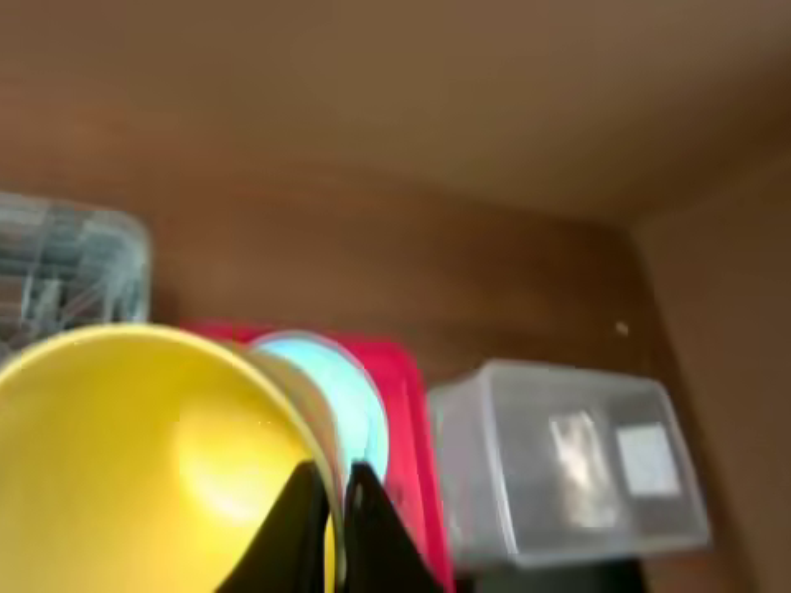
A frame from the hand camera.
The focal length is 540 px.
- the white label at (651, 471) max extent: 8.0 centimeters
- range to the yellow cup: 11.2 centimeters
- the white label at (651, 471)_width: 5.6 centimeters
